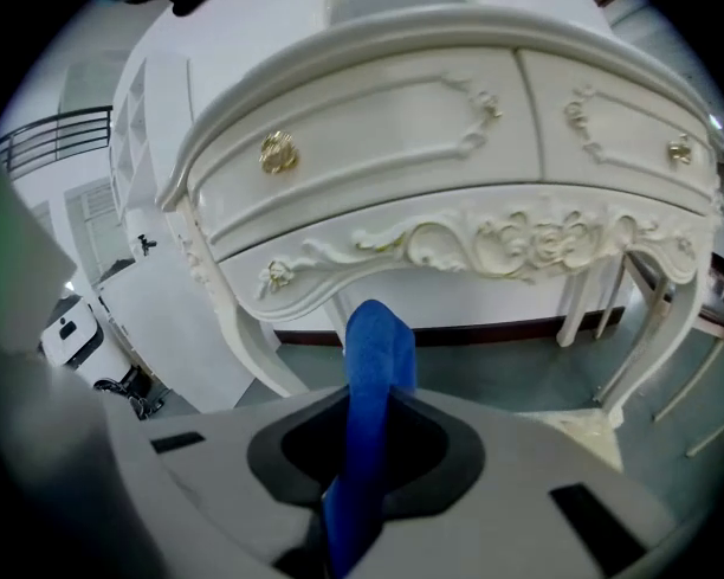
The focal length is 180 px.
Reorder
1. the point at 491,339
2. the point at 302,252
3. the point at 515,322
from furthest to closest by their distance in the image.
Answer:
1. the point at 491,339
2. the point at 515,322
3. the point at 302,252

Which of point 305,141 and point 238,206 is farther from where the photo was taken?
point 238,206

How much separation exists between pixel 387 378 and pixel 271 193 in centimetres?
16.9

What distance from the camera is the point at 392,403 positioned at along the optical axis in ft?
0.284

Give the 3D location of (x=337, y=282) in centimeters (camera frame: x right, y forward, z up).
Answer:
(-2.3, 17.2, 0.7)

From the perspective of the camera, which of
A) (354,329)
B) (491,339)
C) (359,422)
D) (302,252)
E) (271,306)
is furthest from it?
(491,339)

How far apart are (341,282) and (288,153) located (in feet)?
0.384

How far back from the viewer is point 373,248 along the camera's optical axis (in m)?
0.148

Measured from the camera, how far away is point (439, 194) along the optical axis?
0.402 feet

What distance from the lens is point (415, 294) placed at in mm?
641

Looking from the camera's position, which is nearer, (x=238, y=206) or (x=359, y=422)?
(x=359, y=422)

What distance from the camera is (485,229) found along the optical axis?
0.392 ft

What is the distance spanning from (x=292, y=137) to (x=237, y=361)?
968 mm

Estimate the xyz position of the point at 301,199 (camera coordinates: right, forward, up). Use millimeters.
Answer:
(-52, 140, 76)

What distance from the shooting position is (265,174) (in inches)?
5.09

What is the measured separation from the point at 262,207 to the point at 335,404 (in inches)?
6.51

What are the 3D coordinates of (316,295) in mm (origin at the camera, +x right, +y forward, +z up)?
(-47, 182, -6)

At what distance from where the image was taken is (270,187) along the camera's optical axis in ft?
0.441

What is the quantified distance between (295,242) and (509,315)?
766mm

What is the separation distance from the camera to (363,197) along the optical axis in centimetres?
13.6

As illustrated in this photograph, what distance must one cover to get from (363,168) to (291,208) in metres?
0.070

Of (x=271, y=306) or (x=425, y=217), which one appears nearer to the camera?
(x=425, y=217)

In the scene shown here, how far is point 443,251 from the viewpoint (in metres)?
0.137
